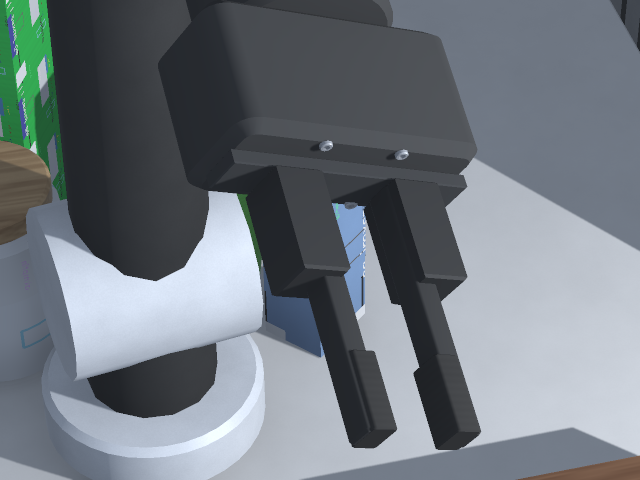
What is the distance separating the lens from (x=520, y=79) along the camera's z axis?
1482 mm

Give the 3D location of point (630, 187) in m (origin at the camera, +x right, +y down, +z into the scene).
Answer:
(0.195, -0.033, 1.400)

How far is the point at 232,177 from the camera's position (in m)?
0.79

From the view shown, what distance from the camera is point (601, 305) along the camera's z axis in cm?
132.1

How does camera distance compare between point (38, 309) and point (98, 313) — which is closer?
point (98, 313)

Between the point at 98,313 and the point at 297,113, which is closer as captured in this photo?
the point at 297,113

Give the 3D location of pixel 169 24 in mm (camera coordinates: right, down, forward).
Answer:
(-70, -100, 1030)

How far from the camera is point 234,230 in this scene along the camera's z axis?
1.15 metres

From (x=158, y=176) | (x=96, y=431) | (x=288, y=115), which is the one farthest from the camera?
(x=96, y=431)

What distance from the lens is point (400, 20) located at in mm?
1532

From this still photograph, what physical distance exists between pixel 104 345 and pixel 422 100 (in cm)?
36.4

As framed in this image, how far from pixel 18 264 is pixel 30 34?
0.455 feet

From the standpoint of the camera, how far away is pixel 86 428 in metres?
1.21

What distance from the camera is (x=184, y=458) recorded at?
119.9 centimetres

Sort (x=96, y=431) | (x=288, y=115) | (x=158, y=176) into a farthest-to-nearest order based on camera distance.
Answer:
(x=96, y=431) > (x=158, y=176) > (x=288, y=115)

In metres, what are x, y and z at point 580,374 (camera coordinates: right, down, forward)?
(0.150, 0.077, 1.279)

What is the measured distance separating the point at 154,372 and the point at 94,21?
0.786 feet

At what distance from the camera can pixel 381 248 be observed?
0.82 m

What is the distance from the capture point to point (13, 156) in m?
1.24

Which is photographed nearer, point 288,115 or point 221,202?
point 288,115

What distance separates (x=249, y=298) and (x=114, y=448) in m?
0.12

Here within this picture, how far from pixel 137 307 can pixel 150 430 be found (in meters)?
0.09

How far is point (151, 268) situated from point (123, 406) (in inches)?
4.26
